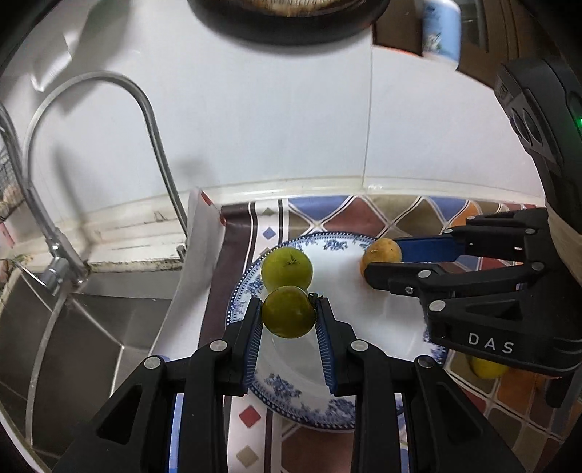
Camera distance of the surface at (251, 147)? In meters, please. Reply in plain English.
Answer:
The range from the camera to the surface at (251, 147) is 0.257 metres.
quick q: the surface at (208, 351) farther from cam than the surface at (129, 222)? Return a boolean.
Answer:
False
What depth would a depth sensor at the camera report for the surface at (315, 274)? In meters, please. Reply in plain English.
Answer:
From the viewpoint of this photo, the surface at (315, 274) is 0.243 metres away.
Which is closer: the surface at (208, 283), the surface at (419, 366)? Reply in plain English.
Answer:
For the surface at (208, 283) versus the surface at (419, 366), closer to the camera is the surface at (419, 366).
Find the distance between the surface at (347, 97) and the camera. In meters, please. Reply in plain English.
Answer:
The depth of the surface at (347, 97) is 0.216 metres.
